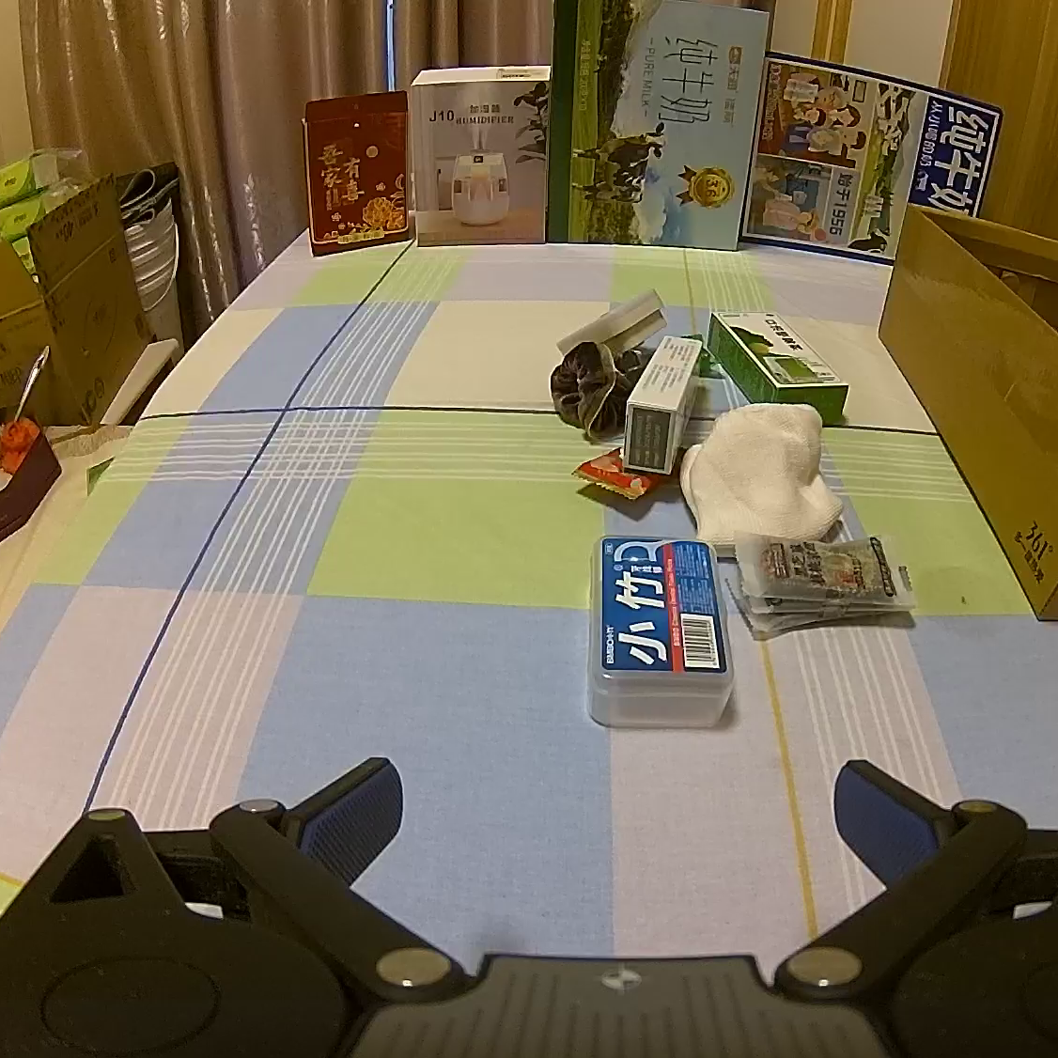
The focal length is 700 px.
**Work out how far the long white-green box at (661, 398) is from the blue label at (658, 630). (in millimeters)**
144 mm.

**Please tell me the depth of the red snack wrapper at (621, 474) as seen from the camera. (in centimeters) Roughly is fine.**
37 cm.

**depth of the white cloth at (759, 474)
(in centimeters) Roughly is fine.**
33 cm.

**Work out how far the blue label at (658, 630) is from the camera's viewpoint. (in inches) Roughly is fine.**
11 in.

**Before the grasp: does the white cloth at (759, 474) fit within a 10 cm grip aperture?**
Yes.

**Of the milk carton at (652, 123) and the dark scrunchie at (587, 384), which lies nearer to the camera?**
The dark scrunchie.

